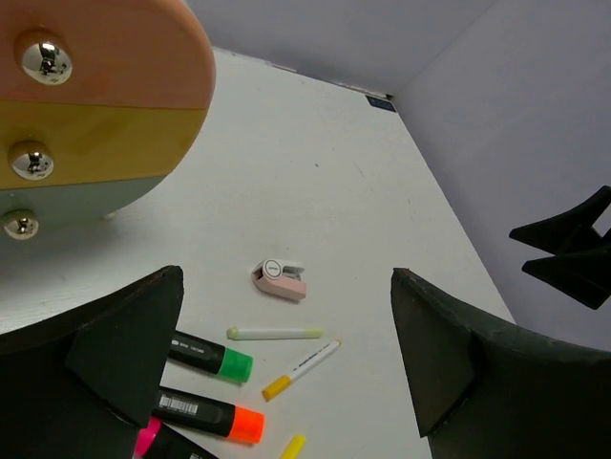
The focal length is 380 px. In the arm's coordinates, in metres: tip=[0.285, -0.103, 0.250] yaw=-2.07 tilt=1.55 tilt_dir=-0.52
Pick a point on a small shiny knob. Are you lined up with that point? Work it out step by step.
Small shiny knob: pixel (20, 224)
Where the gripper would land if lowered straight down: (123, 398)
Error right in the picture ≈ -0.113 m
Error up in the picture ≈ 0.086 m
Picture right, in the arm's axes = (cos(yaw), sin(yaw)) = (cos(-2.07), sin(-2.07)) = (-0.479, -0.878)
Picture up, in the arm's axes = (-sin(yaw), cos(yaw)) = (0.878, -0.479)
Move = error right × picture right + error up × picture up = -0.113 × (-0.479, -0.878) + 0.086 × (0.878, -0.479) = (0.130, 0.058) m
New position = tip + move = (0.285, -0.103) + (0.130, 0.058) = (0.415, -0.045) m
Length of the move = √(0.130² + 0.058²) = 0.142 m
Lined up (within 0.02 m)? 0.142 ≥ 0.02, so no
